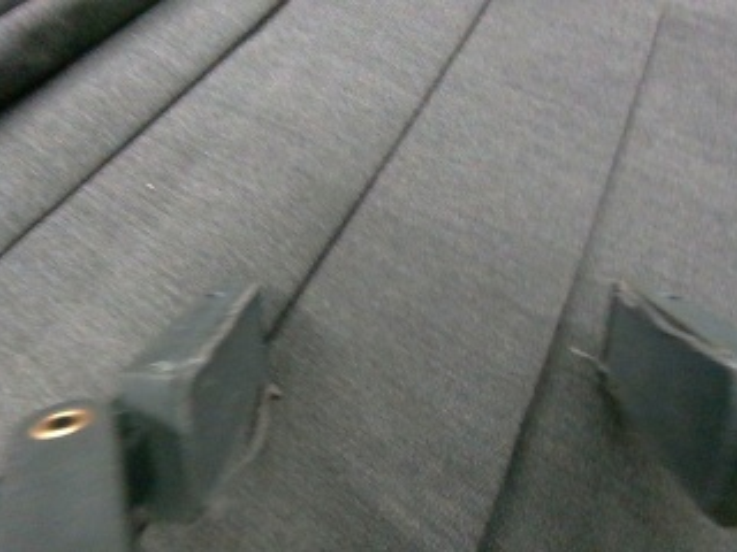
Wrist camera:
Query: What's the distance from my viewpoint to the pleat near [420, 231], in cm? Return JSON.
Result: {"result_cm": 11.8}
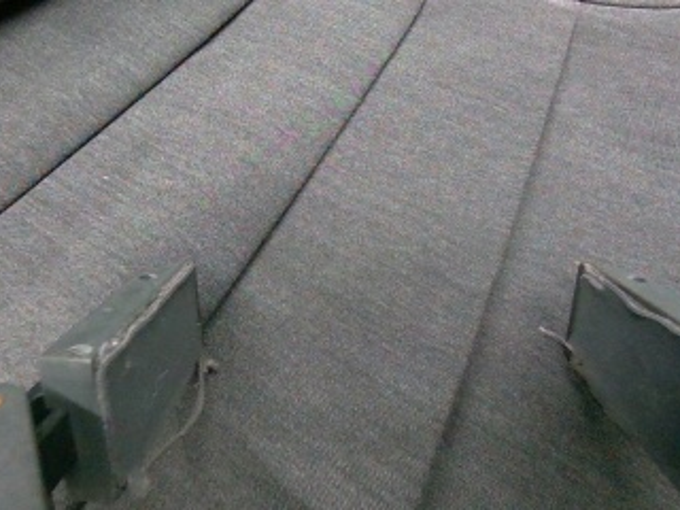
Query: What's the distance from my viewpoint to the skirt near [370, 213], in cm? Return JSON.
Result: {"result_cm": 12.4}
